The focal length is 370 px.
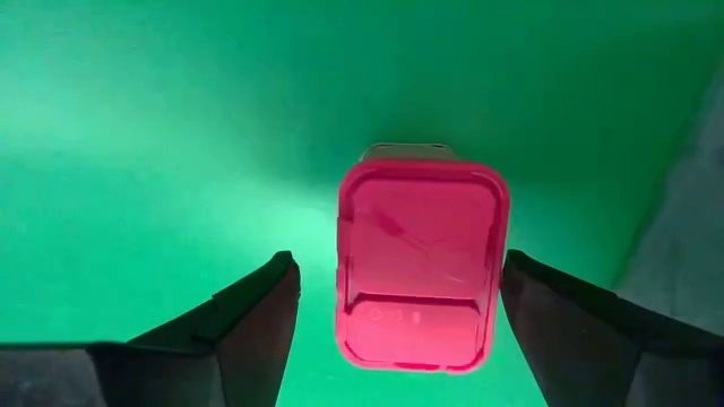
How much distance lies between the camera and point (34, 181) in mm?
175

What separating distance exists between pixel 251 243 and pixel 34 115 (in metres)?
0.114

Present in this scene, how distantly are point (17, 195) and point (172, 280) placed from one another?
0.275ft

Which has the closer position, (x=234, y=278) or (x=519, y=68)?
(x=519, y=68)

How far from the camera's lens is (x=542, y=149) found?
16.2 cm

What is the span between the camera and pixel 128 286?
0.617 feet

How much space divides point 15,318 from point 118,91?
141 millimetres

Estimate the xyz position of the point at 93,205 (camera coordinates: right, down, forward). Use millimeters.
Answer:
(-133, -1, 177)

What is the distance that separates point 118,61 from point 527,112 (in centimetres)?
18.0

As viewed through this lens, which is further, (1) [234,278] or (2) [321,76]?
(1) [234,278]

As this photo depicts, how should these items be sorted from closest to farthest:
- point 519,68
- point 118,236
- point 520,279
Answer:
1. point 520,279
2. point 519,68
3. point 118,236

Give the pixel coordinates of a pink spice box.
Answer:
(419, 271)

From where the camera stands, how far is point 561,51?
0.495 ft

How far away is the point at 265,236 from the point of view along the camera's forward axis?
0.583 ft

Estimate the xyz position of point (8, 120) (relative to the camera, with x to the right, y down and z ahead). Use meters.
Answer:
(-0.164, -0.040, 0.167)

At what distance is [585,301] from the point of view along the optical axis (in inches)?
2.84

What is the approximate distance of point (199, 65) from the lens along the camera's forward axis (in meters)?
0.158

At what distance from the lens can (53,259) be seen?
0.186m
